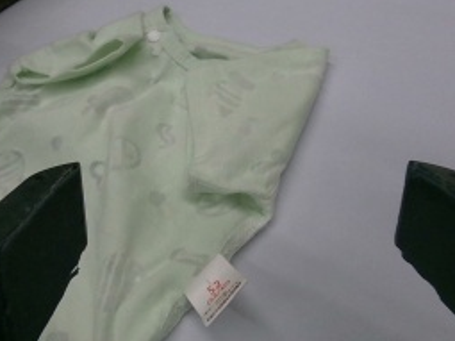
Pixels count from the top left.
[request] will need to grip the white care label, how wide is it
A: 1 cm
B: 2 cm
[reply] B
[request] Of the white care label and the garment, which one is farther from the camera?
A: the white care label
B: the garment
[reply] B
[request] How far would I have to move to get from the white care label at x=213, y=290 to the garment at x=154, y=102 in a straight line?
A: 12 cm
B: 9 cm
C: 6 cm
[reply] A
